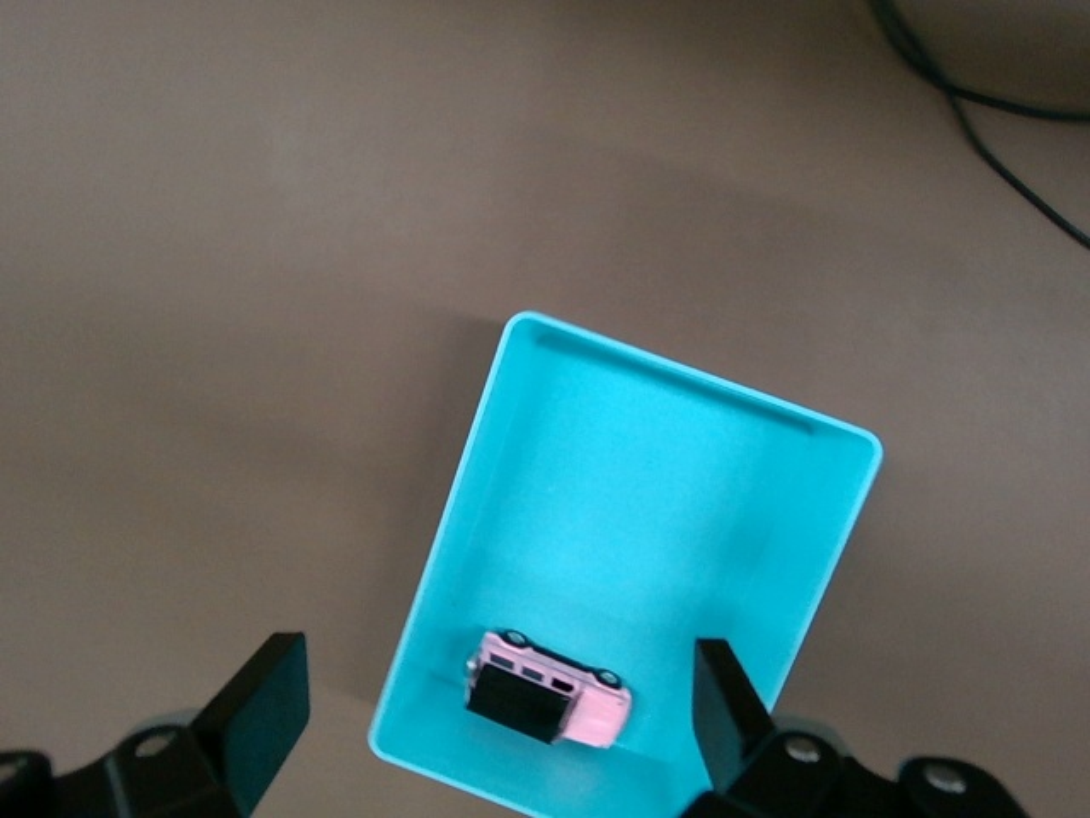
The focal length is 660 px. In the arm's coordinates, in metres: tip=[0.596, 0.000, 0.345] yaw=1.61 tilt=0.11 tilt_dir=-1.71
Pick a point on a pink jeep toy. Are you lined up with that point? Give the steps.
Pink jeep toy: pixel (528, 689)
Spot straight below the gripper: (578, 446)
Gap right in the picture ~ -0.036 m
Gap up in the picture ~ -0.174 m
Picture right, in the arm's axes = (cos(yaw), sin(yaw)) = (cos(1.61), sin(1.61)) = (-0.039, 0.999)
Picture up, in the arm's axes = (-sin(yaw), cos(yaw)) = (-0.999, -0.039)
Move = gap right * picture right + gap up * picture up = -0.036 * (-0.039, 0.999) + (-0.174) * (-0.999, -0.039) = (0.175, -0.029) m
Goal = tip + move = (0.596, 0.000) + (0.175, -0.029) = (0.771, -0.029) m
Distance to move = sqrt(0.175**2 + (-0.029)**2) = 0.177 m
Lined up (within 0.02 m)? 0.177 >= 0.02, so no
